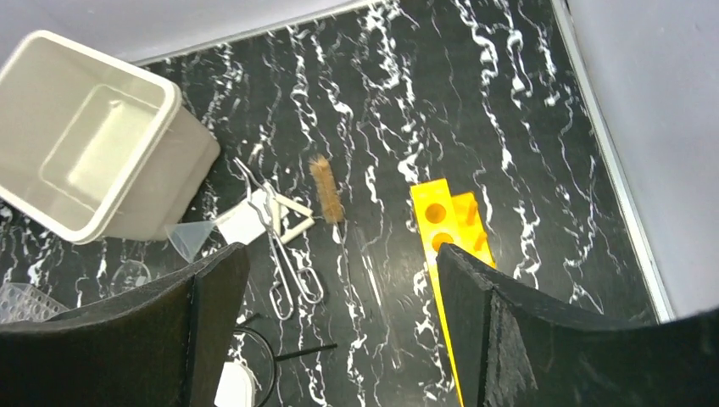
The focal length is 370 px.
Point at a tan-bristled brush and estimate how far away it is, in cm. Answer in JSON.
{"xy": [333, 211], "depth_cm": 48.1}
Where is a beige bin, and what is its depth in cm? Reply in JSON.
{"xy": [108, 153], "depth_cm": 60.5}
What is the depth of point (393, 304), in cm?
45.3
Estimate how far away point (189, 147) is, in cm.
48.6
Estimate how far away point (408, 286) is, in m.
0.455
